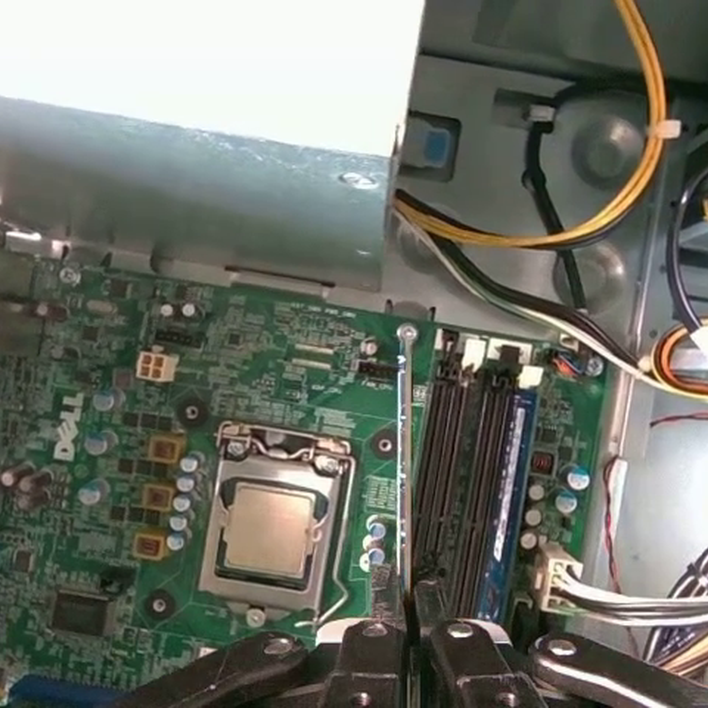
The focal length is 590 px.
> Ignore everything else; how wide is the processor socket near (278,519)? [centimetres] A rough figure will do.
5 centimetres.
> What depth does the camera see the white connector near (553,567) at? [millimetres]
203 millimetres.
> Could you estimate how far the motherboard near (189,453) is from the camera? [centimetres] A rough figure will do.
22 centimetres.
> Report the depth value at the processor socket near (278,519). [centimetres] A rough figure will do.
22 centimetres.
